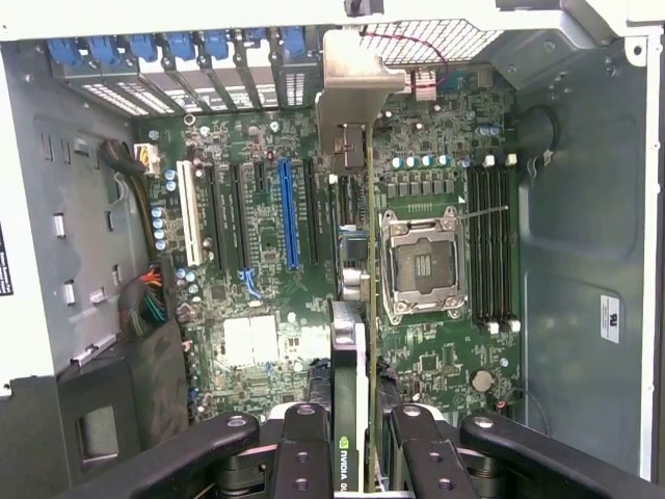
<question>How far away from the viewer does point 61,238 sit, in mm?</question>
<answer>I'd say 228 mm.</answer>
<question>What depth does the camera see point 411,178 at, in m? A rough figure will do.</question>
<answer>Somewhere near 0.36 m.</answer>
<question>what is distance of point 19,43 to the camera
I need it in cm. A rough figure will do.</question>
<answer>That's 21 cm.</answer>
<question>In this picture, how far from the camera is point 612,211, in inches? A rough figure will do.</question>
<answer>10 in.</answer>
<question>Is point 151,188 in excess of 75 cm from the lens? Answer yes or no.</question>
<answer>No</answer>
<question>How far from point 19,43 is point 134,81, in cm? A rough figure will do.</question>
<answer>Straight line: 6 cm.</answer>
